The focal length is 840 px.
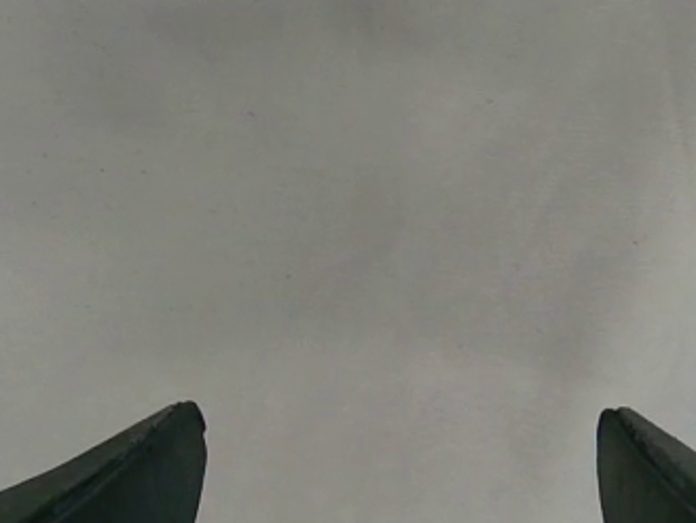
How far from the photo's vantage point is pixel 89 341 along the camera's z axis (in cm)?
23.0

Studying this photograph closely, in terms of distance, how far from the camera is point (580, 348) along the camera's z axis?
0.908ft

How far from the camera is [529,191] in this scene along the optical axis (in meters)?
0.241

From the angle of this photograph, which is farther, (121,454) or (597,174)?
(597,174)

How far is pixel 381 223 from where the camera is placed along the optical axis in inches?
9.23

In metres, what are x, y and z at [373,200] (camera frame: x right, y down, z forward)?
(0.007, -0.016, 0.231)

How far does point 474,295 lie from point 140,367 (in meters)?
0.100

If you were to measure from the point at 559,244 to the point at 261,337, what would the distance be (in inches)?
3.72

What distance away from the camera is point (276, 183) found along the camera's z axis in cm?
22.1

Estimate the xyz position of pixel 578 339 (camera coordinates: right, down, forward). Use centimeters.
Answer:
(7.8, 2.6, 27.5)

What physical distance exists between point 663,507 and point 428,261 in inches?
5.78

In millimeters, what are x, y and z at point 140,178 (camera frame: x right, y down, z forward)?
(-50, -20, 212)

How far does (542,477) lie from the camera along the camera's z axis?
0.303 metres

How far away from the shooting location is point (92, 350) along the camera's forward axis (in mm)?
232

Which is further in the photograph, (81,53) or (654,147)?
(654,147)

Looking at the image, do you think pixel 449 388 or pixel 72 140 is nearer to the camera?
pixel 72 140

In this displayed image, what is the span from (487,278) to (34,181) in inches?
5.03

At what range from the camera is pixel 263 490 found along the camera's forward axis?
0.272 m

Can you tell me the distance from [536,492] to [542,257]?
10.4 centimetres

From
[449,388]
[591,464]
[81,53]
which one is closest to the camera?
[81,53]

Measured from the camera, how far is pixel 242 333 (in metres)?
0.241

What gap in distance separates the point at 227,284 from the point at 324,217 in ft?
0.106

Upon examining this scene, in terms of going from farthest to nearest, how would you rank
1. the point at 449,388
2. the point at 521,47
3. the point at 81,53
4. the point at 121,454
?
the point at 449,388, the point at 521,47, the point at 81,53, the point at 121,454
